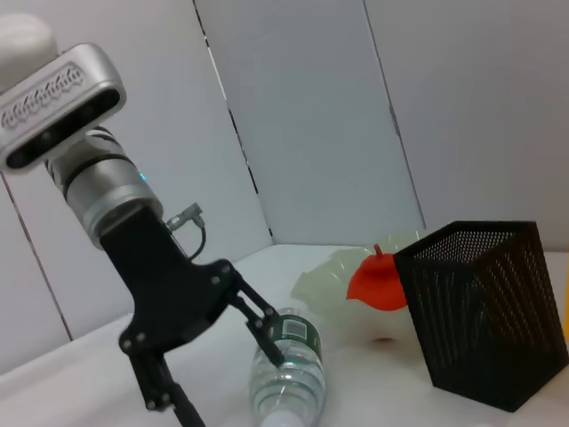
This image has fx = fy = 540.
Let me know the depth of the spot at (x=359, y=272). 0.54 metres
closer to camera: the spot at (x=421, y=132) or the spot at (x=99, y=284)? the spot at (x=421, y=132)
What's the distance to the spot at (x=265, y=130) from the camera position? 0.96 metres
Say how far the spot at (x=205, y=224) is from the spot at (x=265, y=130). 0.21 metres
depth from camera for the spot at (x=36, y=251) 0.85 metres
